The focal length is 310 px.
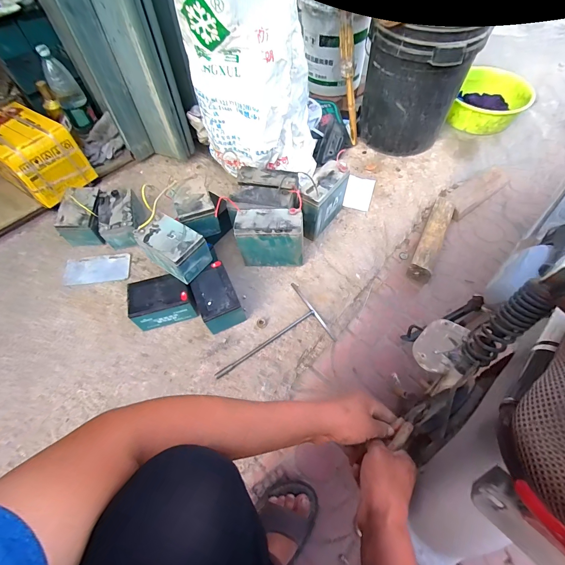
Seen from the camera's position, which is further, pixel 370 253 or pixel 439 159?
pixel 439 159

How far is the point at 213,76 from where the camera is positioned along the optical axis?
2.547 ft

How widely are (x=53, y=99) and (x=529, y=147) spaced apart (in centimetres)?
188.4

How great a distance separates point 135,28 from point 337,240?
815 mm

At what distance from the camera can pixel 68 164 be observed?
975 millimetres

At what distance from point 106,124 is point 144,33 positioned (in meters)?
0.45

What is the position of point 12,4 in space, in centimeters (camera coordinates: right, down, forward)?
(-92.7, -95.6, 105.3)

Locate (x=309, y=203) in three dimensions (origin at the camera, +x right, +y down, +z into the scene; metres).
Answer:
(0.075, -0.220, 0.855)

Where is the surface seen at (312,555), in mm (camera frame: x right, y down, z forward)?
(60, 549, 616)

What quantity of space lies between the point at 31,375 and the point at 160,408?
0.66 m

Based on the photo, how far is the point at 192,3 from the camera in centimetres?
63.0

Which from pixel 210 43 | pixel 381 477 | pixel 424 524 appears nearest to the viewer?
pixel 381 477

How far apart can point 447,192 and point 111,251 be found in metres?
1.16

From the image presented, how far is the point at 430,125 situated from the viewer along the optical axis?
109.5 cm

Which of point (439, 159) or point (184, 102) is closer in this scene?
point (184, 102)

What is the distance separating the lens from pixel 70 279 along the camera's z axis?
0.88 m

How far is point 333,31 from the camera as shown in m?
1.14

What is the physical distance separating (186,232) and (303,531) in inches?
26.64

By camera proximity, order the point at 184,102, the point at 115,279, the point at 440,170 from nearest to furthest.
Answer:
the point at 115,279 < the point at 184,102 < the point at 440,170

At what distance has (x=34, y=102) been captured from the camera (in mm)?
1149

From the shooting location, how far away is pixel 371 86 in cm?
108.0

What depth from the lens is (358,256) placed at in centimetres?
93.3

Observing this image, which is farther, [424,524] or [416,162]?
[416,162]
